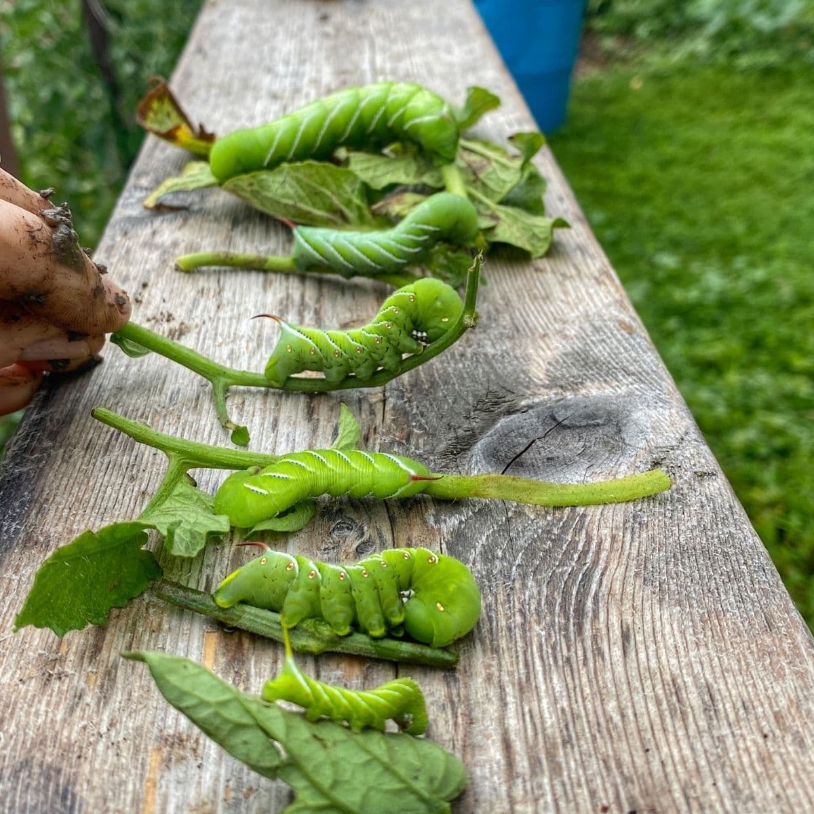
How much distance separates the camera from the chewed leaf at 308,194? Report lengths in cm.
~47.5 cm

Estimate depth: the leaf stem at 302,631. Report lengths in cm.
~30.8 cm

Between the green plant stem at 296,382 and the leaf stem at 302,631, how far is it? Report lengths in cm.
~10.1 cm

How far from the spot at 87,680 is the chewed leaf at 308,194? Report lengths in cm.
~22.6 cm

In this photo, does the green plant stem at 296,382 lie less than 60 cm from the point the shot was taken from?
Yes

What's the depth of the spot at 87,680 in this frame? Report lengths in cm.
~30.2 cm

